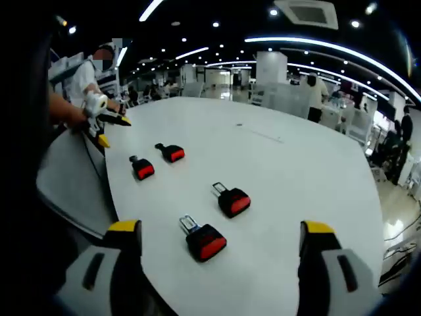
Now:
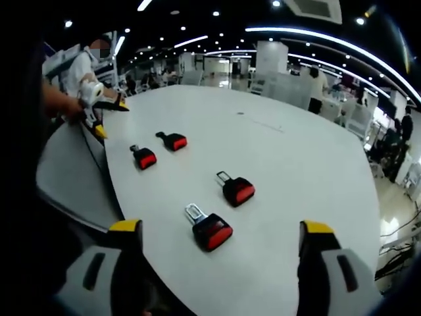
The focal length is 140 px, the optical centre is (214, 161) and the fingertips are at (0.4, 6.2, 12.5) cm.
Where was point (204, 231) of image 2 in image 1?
[198, 241]
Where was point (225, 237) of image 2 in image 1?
[218, 247]
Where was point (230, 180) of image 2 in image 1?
[226, 191]
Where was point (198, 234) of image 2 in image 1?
[192, 244]
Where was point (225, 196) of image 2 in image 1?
[220, 207]
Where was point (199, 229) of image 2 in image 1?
[193, 239]
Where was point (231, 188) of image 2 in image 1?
[227, 199]
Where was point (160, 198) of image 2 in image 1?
[156, 208]
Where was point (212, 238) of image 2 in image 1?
[206, 248]
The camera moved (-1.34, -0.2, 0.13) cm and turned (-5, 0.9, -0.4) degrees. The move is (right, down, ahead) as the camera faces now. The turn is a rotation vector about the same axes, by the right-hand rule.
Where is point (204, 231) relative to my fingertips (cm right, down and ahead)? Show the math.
In image 1: (198, 241)
Lens distortion: too large to triangulate
Depth by eye ≈ 18.0 cm
Right of the camera ≈ -1.4 cm
Down from the camera ≈ 9.9 cm
Offset = (right, down, depth) − fingertips = (-1.4, 9.9, 18.0) − (0.4, 6.2, 12.5) = (-1.8, 3.7, 5.5) cm
Would the fingertips close on that exact spot? no
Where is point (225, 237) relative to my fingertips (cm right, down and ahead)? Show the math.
In image 1: (218, 247)
Lens distortion: large, but it has little effect on this depth
Corrected for the turn = (218, 247) rotated by (5, -0.9, 0.4) degrees = (215, 231)
Parallax in x = 215 − 225 = -10 px
Pixels from centre = 215 − 214 = 1 px
Depth = (focal length × move right − pixels from centre × move ahead) / parallax = (140 × (-1.34) − 1 × 0.13) / (-10) = (-187.6 − 0.13) / (-10) = -187.73 / (-10) = 18.8 cm
Right of the camera ≈ 1.6 cm
Down from the camera ≈ 11.5 cm
Offset = (right, down, depth) − fingertips = (1.6, 11.5, 18.8) − (0.4, 6.2, 12.5) = (1.2, 5.3, 6.3) cm
Would the fingertips close on that exact spot? no
